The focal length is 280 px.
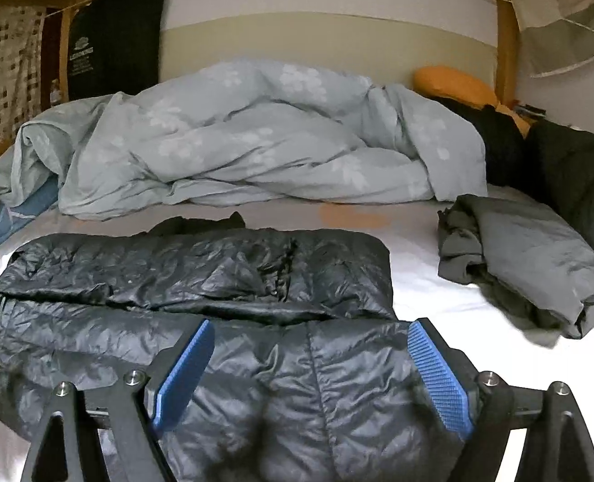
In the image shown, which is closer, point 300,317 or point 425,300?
point 300,317

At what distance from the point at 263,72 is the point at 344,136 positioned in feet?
0.863

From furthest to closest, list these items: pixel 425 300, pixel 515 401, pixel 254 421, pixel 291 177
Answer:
pixel 291 177 > pixel 425 300 > pixel 254 421 > pixel 515 401

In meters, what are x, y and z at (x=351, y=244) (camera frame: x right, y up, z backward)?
(0.065, -0.004, -0.326)

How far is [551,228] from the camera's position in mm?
269

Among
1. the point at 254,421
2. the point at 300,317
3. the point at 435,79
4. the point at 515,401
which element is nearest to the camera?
the point at 515,401

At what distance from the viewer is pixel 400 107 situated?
2.167ft

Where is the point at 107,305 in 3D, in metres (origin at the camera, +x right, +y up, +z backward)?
(-0.202, -0.067, -0.242)

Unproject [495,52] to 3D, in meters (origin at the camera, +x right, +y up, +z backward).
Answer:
(0.896, 0.881, -0.809)

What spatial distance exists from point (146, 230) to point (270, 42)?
0.855m

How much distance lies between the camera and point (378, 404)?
0.152 metres

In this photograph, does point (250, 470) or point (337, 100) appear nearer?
point (250, 470)

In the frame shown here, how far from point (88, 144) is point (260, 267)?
738mm

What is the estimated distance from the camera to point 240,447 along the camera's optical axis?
13.2 centimetres

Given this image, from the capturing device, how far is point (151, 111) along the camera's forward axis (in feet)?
1.991

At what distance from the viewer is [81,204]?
1.715 feet

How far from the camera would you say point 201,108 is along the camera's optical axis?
600 mm

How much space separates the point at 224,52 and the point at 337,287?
1059 mm

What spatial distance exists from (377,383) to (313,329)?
0.066 meters

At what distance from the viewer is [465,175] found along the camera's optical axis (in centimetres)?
58.3

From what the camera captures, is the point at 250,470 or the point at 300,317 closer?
the point at 250,470

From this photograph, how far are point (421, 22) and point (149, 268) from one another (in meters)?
1.252

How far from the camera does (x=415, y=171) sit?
564mm
